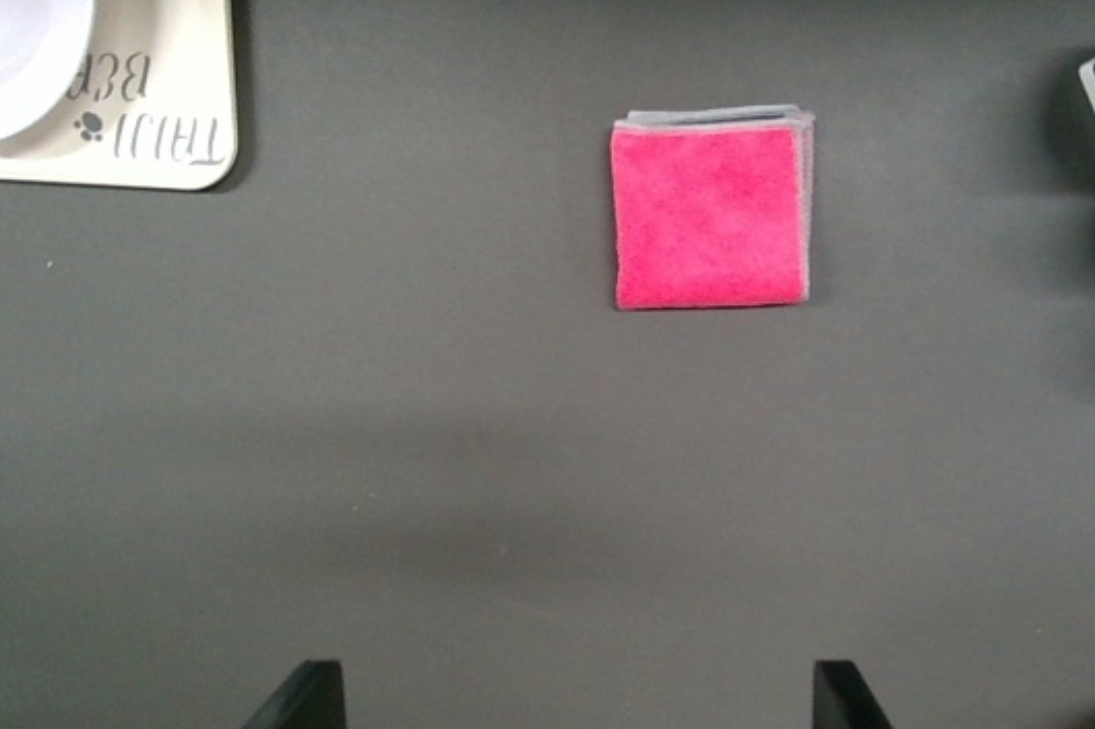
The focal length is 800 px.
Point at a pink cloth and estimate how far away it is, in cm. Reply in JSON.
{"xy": [713, 195], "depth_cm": 49.6}
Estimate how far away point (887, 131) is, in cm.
49.4
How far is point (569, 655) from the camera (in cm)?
59.3
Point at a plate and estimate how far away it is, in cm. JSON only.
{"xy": [19, 25], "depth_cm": 52.5}
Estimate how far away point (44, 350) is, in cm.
57.7
